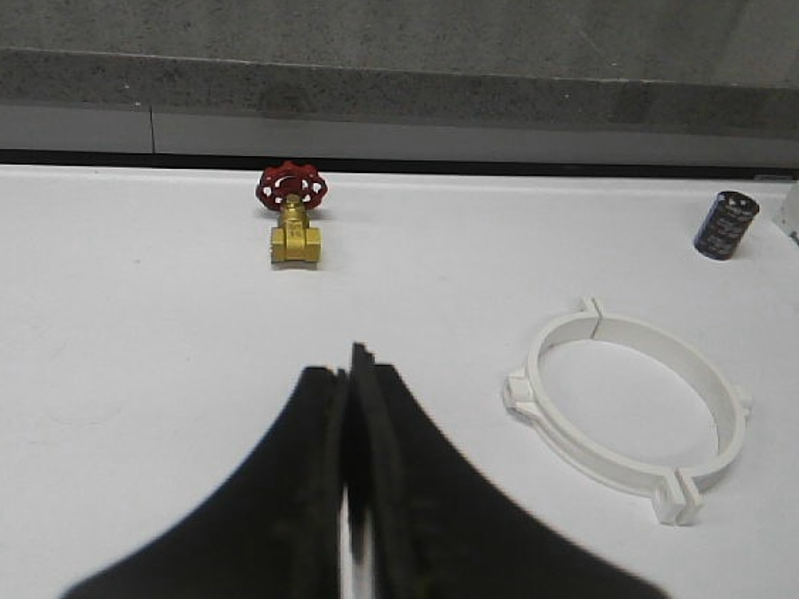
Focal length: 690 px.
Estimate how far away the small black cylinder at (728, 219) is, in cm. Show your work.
Actual size ≈ 5.3 cm
Opposite edges: (709, 257), (742, 194)
Size in pixels = √((742 − 709)² + (257 − 194)²) = 71 px
Distance = focal length × actual size ÷ size in pixels = 690 × 5.3 ÷ 71 = 51.5 cm
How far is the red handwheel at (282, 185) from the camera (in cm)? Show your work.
Actual size ≈ 5.1 cm
Opposite edges: (256, 188), (324, 182)
Size in pixels = √((324 − 256)² + (188 − 182)²) = 68 px
Distance = focal length × actual size ÷ size in pixels = 690 × 5.1 ÷ 68 = 51.7 cm
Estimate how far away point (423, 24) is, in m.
0.60
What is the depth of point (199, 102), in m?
0.53
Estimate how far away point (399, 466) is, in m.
0.09
